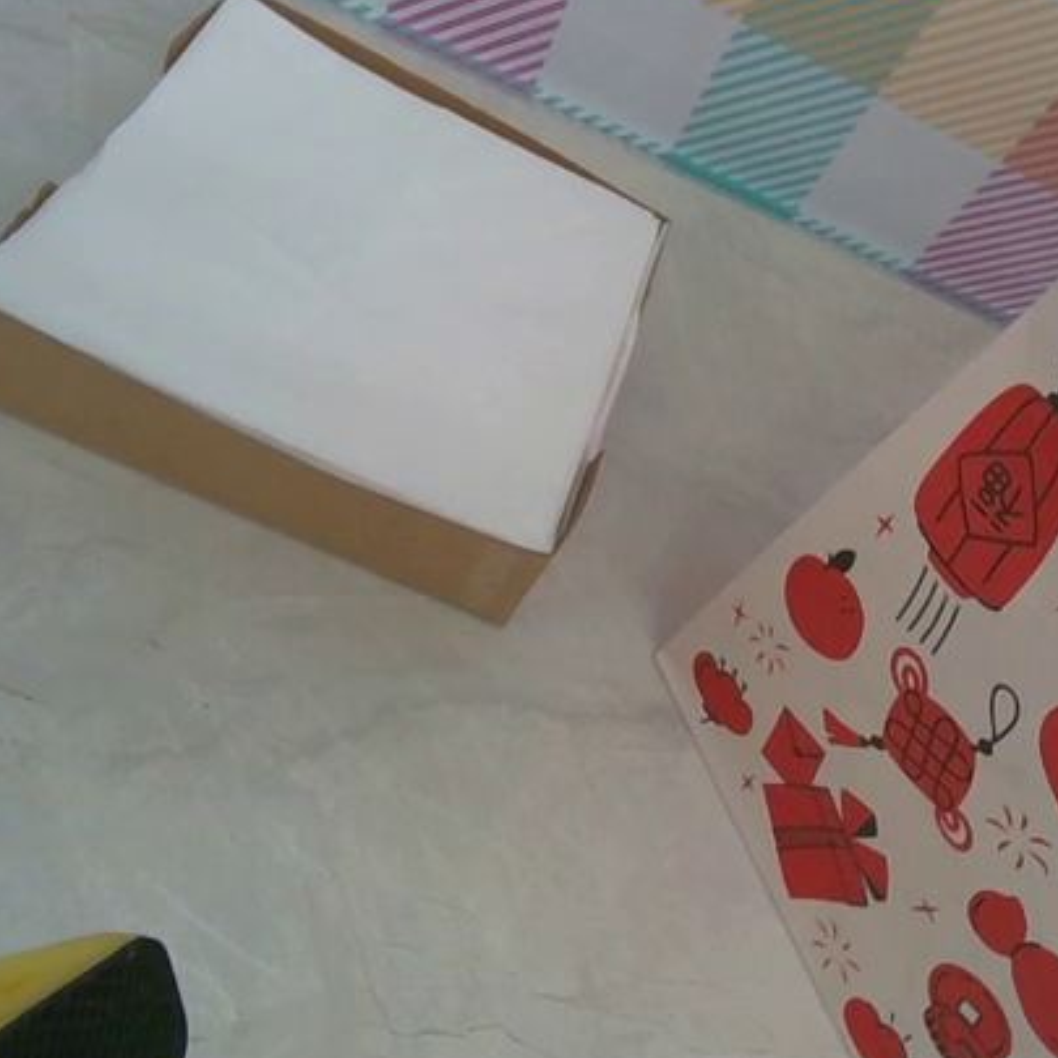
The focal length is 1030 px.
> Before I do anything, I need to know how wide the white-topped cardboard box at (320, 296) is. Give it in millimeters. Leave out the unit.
203
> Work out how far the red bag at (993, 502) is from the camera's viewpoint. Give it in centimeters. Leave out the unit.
27
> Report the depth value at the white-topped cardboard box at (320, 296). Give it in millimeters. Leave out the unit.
375
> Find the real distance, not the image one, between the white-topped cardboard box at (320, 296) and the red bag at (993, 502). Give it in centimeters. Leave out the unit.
25
